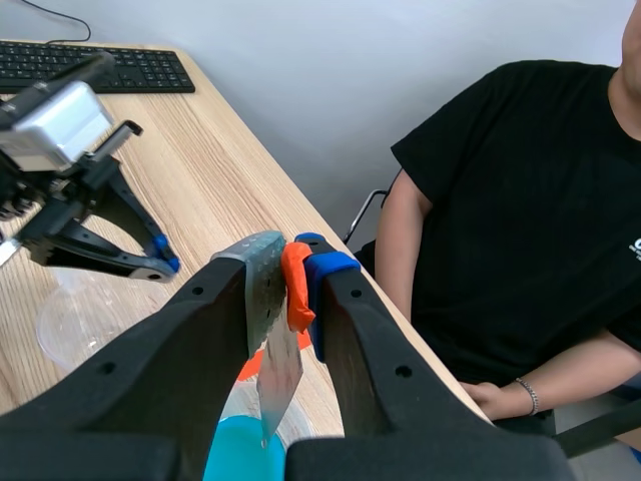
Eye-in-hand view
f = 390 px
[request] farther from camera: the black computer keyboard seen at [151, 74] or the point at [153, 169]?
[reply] The black computer keyboard seen at [151, 74].
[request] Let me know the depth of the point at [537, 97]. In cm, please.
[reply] 58.6 cm.
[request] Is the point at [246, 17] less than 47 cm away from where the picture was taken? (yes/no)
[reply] No.
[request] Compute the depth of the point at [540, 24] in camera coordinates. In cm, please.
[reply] 70.8 cm.
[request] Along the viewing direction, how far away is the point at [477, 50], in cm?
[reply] 74.6 cm.
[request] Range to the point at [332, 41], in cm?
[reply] 75.1 cm.
